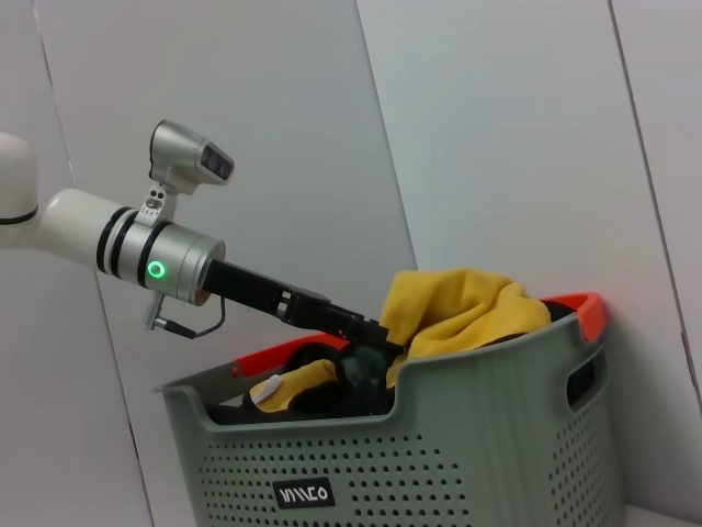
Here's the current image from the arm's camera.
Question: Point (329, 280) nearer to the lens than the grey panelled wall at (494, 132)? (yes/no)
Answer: No

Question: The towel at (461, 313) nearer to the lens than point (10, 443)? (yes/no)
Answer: Yes

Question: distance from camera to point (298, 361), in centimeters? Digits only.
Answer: 74.2

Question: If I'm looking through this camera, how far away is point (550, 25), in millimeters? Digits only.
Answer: 602

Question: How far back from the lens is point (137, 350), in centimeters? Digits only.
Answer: 71.8

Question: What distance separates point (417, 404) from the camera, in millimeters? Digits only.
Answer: 438

